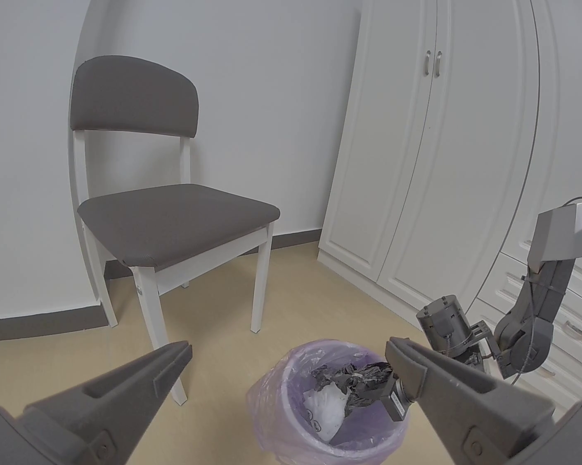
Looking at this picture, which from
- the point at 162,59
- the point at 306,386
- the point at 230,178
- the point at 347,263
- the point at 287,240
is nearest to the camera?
the point at 306,386

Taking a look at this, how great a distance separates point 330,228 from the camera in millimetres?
1135

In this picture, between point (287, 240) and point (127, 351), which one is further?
point (287, 240)

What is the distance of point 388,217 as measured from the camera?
0.875m

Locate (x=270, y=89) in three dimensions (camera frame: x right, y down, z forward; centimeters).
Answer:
(-8.8, -66.4, 88.4)

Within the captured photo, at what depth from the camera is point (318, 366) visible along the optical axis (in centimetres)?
36.3

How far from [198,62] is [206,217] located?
2.344 ft

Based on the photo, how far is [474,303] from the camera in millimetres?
613

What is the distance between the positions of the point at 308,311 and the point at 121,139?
3.186ft

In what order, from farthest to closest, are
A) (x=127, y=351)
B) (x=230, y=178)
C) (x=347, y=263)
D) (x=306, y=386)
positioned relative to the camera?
(x=347, y=263), (x=230, y=178), (x=127, y=351), (x=306, y=386)

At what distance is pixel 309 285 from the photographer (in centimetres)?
100.4

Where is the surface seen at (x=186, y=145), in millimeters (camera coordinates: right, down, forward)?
(-343, -293, 638)

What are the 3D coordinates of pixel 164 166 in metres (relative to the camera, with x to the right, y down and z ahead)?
(-0.497, -0.264, 0.748)

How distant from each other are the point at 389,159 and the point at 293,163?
0.503 meters

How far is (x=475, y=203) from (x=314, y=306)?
0.729 m

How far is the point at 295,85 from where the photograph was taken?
944 millimetres

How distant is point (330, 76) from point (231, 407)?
4.893 ft

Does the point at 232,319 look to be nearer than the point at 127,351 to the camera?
No

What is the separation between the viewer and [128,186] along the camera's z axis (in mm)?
683

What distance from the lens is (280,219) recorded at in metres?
1.229

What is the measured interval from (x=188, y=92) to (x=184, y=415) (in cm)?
90.0

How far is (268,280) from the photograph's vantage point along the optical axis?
987mm

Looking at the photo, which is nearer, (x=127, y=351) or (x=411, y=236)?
(x=127, y=351)
